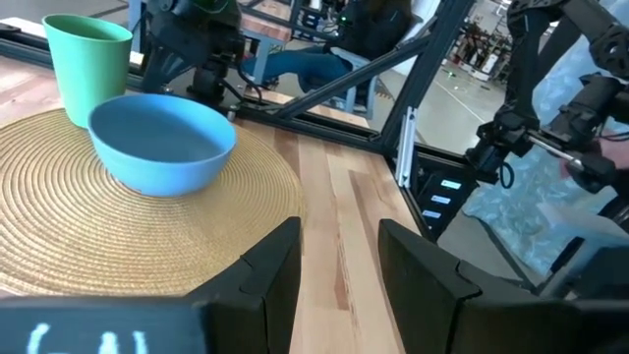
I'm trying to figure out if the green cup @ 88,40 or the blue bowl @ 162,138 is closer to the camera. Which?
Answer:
The green cup.
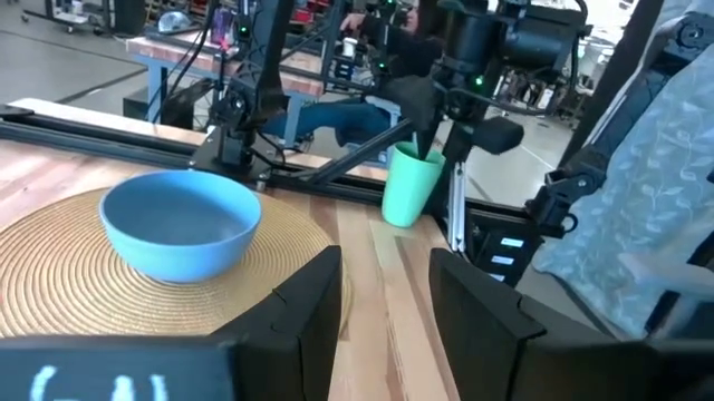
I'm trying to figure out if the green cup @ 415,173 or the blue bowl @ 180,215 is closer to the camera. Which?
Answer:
The blue bowl.
